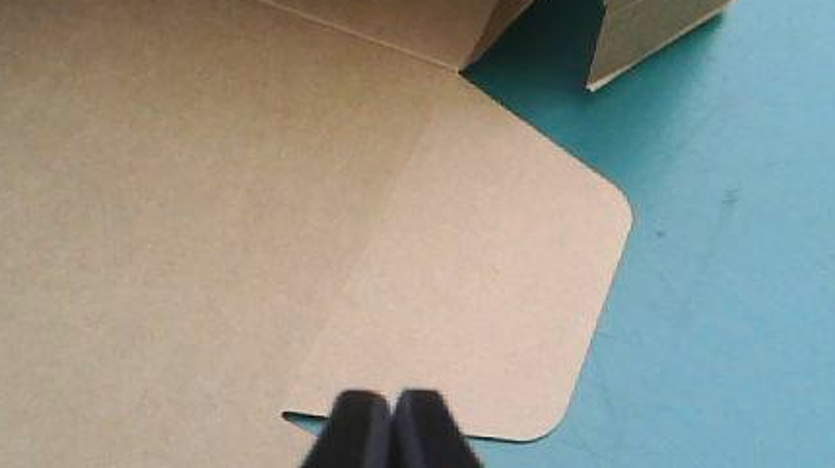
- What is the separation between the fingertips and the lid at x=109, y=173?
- About 31.9 centimetres.
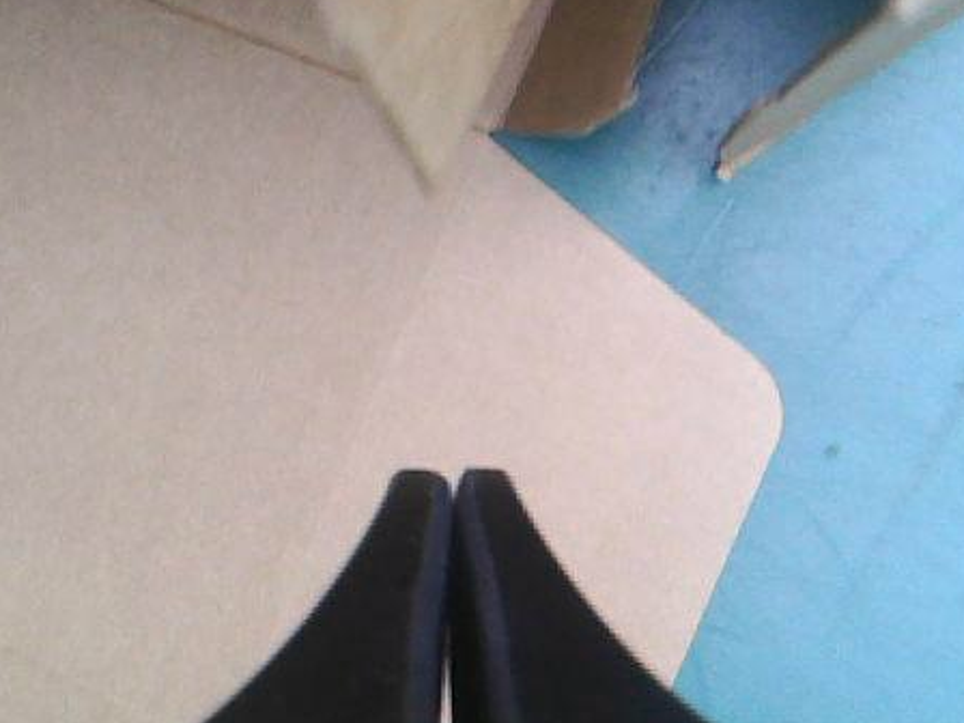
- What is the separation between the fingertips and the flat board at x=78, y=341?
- About 20.7 centimetres.
